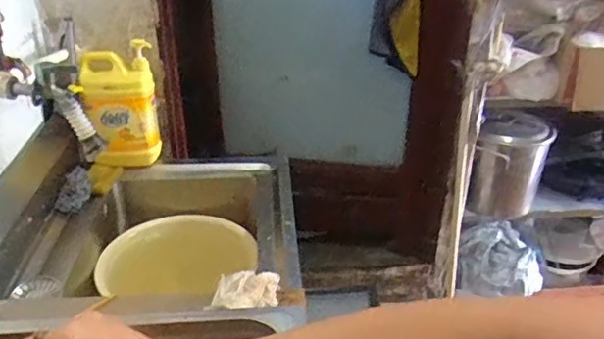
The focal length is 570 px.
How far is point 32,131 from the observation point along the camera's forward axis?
1.09 m

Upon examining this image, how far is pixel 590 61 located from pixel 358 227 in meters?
0.72

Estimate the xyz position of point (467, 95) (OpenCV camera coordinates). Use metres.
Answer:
(0.380, -0.170, 1.299)

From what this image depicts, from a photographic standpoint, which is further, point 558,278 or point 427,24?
point 558,278

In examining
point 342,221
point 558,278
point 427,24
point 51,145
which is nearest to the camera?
point 51,145

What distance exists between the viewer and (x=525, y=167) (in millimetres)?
1584

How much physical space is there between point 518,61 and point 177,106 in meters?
0.85

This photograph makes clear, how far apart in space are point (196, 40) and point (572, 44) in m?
0.96

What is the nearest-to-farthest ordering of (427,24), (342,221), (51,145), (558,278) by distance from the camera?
(51,145) → (427,24) → (342,221) → (558,278)

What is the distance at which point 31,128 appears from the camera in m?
1.07

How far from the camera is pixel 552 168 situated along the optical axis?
1651 millimetres

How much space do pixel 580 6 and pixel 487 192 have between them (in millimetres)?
545

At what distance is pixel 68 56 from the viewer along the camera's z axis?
1.14 m

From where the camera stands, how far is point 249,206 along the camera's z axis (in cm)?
124.3

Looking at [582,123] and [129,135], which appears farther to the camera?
[582,123]

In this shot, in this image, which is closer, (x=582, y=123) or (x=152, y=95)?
(x=152, y=95)

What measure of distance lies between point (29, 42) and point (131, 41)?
213 millimetres

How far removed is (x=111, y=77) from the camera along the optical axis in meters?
1.15

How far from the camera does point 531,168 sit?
5.220ft

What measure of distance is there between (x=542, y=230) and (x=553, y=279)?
164mm

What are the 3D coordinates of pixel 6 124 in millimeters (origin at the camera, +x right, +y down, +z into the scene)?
(-519, -78, 992)

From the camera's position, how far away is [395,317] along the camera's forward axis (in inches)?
13.41

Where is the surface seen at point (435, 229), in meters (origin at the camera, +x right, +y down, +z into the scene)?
(0.352, 0.159, 1.485)
